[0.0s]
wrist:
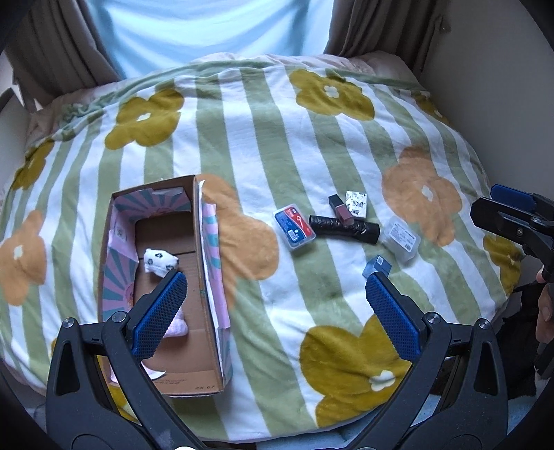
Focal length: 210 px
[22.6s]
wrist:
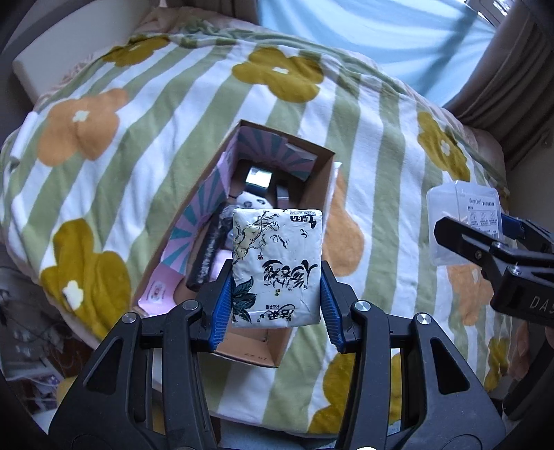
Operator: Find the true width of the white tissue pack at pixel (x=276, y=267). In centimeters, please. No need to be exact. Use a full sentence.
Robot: For the white tissue pack at pixel (x=276, y=267), the width is 4 cm.
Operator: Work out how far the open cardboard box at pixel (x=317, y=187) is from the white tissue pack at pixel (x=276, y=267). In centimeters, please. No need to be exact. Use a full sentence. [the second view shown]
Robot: A straight line from the open cardboard box at pixel (x=317, y=187) to the white tissue pack at pixel (x=276, y=267) would be 25 cm long.
